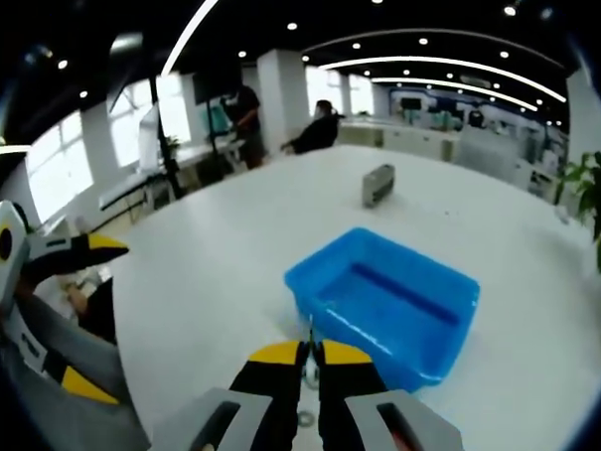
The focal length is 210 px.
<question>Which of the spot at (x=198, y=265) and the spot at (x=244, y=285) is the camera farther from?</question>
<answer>spot at (x=198, y=265)</answer>
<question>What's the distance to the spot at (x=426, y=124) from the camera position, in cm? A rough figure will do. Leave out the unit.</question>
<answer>351</answer>
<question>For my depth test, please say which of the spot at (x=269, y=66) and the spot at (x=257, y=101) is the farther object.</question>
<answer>spot at (x=269, y=66)</answer>
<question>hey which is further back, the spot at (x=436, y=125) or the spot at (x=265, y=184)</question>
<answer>spot at (x=436, y=125)</answer>
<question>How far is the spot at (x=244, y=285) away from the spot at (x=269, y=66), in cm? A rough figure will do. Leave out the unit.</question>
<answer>390</answer>
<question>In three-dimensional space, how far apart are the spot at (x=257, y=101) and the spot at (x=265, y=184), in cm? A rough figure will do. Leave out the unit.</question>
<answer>196</answer>
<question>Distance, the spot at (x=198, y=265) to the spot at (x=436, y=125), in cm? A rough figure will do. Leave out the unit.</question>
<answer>477</answer>
